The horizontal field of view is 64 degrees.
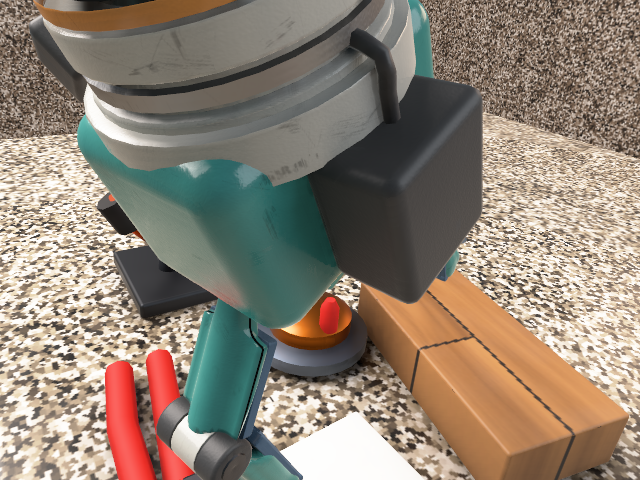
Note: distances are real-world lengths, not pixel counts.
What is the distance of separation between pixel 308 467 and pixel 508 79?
2.023 meters

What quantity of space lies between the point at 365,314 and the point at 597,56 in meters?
1.721

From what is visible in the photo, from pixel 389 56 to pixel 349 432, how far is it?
0.243 m

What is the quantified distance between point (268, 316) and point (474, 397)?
0.641ft

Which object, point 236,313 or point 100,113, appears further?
point 236,313

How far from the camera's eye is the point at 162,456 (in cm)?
25.2

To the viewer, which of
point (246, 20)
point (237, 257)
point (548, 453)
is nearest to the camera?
point (246, 20)

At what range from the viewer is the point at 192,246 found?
104 mm

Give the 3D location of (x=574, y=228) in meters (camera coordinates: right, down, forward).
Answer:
(0.282, -0.013, 0.564)

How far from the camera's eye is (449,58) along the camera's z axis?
222.2 cm

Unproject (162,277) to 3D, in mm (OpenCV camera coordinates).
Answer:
(-122, 29, 395)

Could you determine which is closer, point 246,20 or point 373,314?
point 246,20

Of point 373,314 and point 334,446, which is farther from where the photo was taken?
point 373,314

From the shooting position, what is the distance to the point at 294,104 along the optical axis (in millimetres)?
84

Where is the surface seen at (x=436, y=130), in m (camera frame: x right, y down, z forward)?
(0.020, -0.019, 0.089)

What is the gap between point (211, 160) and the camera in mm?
85

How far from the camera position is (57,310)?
370 millimetres

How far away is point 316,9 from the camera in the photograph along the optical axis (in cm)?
7.6

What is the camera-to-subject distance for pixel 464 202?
10.7 centimetres

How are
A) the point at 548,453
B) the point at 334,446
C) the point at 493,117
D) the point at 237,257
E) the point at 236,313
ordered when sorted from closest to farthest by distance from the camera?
the point at 237,257
the point at 236,313
the point at 548,453
the point at 334,446
the point at 493,117

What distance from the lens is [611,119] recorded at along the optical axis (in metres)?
1.685

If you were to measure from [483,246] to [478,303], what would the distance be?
6.81 inches

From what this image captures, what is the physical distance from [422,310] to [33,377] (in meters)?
0.247
